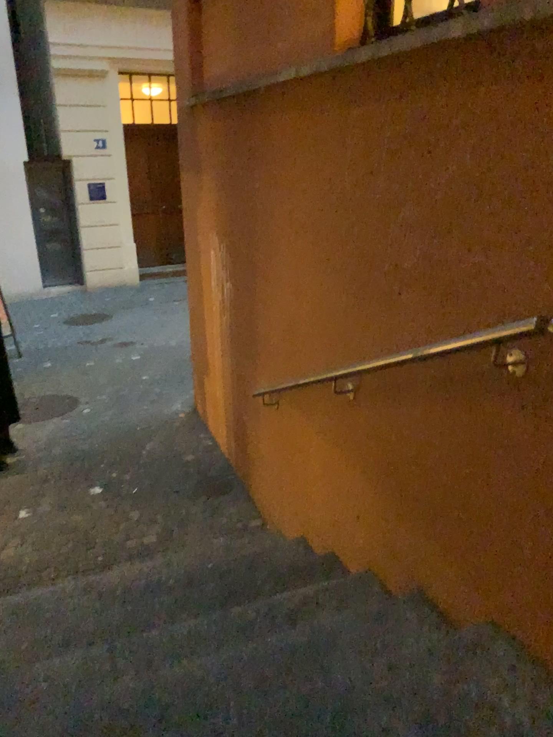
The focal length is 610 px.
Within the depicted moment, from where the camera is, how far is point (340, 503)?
2.63 meters

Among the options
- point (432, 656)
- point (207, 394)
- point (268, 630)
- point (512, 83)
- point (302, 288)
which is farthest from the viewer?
point (207, 394)

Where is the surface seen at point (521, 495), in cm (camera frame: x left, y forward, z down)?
(-63, 155, 34)

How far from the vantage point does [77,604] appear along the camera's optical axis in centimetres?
269

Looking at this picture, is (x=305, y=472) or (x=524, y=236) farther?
(x=305, y=472)

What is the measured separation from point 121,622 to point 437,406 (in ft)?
4.96

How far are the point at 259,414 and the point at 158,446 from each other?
4.95 feet

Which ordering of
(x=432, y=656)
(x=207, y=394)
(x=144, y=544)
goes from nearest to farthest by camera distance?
(x=432, y=656), (x=144, y=544), (x=207, y=394)

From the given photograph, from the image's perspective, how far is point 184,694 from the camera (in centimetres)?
163

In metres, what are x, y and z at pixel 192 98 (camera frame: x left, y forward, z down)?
(0.57, 4.20, -1.81)

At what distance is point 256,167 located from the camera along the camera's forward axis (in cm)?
312

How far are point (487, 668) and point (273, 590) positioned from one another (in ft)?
3.65

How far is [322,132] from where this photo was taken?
236 centimetres

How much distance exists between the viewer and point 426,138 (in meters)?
1.73

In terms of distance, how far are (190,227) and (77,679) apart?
3.32 meters

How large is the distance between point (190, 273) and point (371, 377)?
2718 mm

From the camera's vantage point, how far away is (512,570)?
1614 mm

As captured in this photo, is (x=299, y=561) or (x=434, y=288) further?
(x=299, y=561)

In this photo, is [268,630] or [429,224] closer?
[429,224]

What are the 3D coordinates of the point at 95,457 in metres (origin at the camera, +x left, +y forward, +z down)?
(1.36, 4.60, 0.73)

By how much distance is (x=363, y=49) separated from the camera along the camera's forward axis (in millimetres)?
1918

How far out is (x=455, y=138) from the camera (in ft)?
5.30

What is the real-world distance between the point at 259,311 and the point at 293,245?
0.65 m
